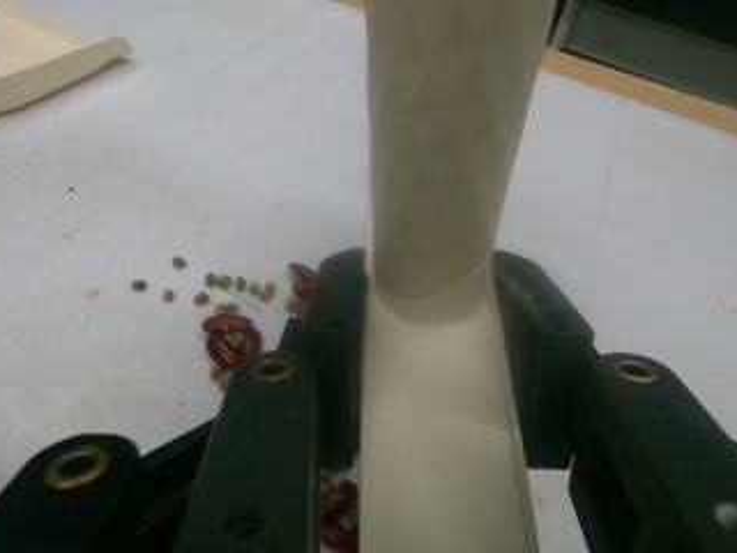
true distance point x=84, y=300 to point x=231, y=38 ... 23 centimetres
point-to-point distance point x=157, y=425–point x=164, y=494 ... 10 centimetres
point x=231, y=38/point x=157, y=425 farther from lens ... point x=231, y=38
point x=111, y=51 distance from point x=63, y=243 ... 14 centimetres
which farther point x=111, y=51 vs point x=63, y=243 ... point x=111, y=51
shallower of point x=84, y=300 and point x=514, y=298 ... point x=514, y=298
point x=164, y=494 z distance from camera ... 7 centimetres
